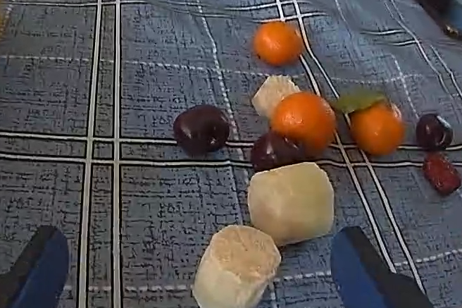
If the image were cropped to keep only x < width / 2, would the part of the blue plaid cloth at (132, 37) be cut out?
No

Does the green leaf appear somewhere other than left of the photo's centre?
Yes

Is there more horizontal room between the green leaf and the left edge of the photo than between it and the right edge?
Yes

